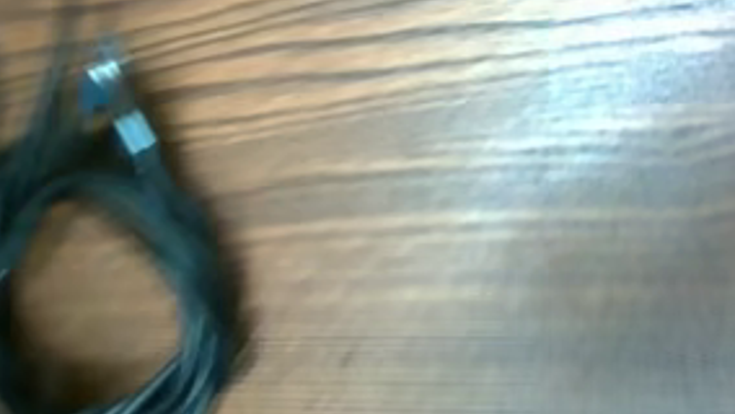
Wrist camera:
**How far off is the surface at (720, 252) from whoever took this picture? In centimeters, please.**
21.4

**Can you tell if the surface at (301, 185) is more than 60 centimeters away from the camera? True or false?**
false

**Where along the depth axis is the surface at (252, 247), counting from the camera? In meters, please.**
0.258

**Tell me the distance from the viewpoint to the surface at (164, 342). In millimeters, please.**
274

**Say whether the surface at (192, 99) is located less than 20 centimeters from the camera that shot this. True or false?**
false

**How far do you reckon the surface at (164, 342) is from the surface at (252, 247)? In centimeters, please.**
4.8

